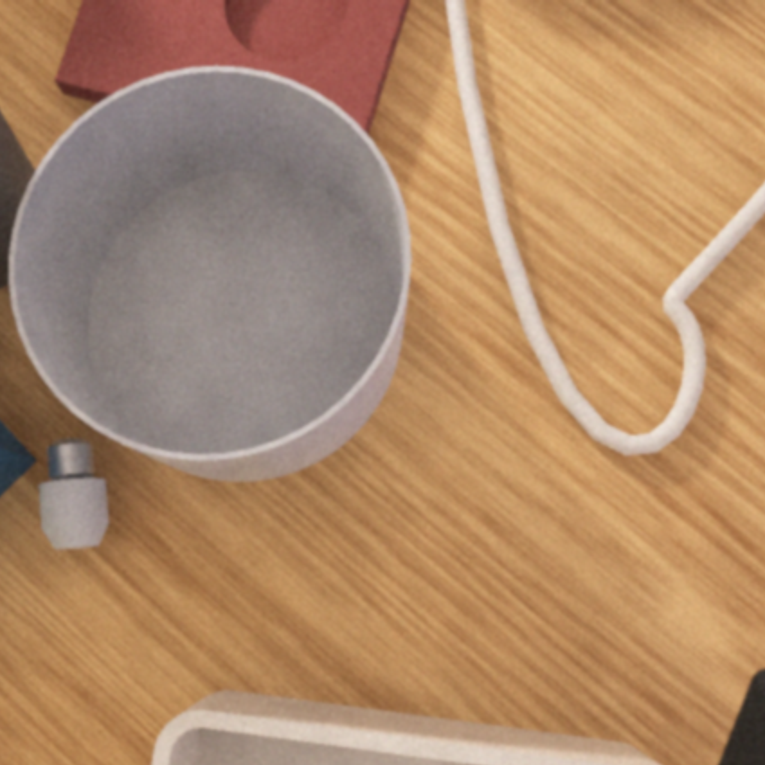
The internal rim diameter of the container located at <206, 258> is 4.2in.
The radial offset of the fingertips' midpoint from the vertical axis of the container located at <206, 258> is 4.2in.
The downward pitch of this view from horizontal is 80 deg.
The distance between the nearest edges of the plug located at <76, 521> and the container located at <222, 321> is 0.4in.
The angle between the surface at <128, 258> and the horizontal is 0 deg.
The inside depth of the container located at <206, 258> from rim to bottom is 2.8in.
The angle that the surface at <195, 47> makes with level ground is 0 deg.
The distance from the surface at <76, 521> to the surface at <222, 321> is 3.3in.
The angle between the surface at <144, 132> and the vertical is 1 deg.
